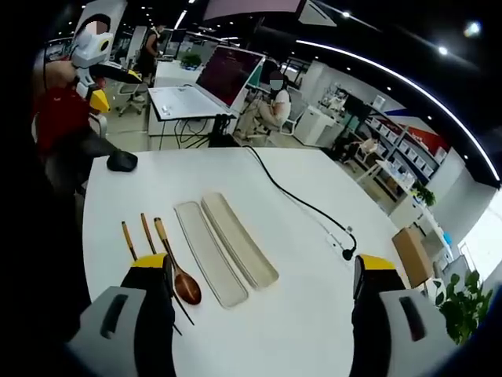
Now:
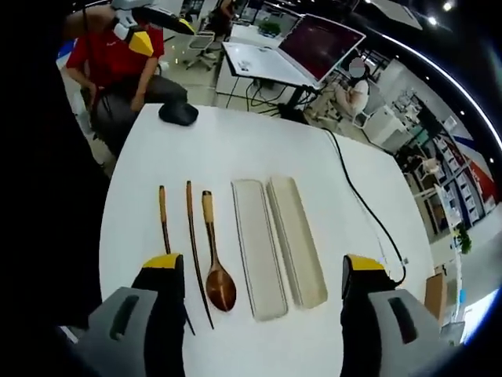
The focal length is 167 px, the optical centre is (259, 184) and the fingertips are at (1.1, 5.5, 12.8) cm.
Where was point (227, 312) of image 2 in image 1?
[197, 305]
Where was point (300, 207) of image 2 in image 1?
[232, 214]
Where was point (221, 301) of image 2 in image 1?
[190, 297]
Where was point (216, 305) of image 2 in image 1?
[187, 301]
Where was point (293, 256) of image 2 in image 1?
[237, 252]
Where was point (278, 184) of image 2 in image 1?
[209, 200]
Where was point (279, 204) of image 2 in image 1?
[214, 215]
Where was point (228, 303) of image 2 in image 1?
[196, 298]
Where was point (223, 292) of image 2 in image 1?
[189, 290]
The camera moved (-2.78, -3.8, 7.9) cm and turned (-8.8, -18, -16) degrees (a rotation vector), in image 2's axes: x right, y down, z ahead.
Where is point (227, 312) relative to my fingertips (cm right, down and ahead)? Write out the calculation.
Match in image 1: (197, 305)
Lens distortion: too large to triangulate
Estimated depth ≈ 17.9 cm
Right of the camera ≈ -4.5 cm
Down from the camera ≈ 17.8 cm
From the fingertips = (right, down, depth) - fingertips = (-4.5, 17.8, 17.9) - (1.1, 5.5, 12.8) = (-5.6, 12.3, 5.1) cm
Would closing now pinch that exact spot? no
